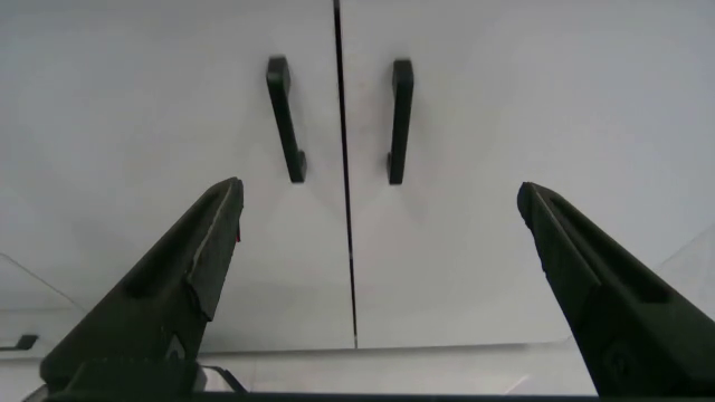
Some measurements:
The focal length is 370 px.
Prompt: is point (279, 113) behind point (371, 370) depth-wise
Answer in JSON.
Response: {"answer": false}

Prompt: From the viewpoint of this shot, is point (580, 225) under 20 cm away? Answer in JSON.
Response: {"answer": true}

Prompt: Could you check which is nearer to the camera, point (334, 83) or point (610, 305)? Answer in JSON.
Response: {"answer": "point (610, 305)"}

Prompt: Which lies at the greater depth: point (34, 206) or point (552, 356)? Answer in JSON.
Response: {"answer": "point (552, 356)"}

